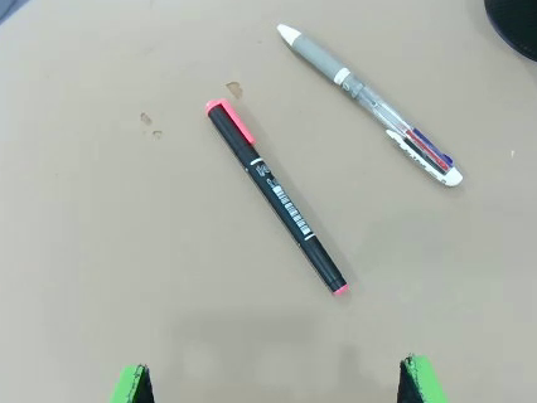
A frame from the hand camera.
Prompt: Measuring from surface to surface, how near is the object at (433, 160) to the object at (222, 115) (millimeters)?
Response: 51

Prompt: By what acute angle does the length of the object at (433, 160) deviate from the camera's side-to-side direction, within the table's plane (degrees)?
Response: 46

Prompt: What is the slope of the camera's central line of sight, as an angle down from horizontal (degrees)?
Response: 75

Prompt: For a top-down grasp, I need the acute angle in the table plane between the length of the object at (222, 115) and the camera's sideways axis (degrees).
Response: 57

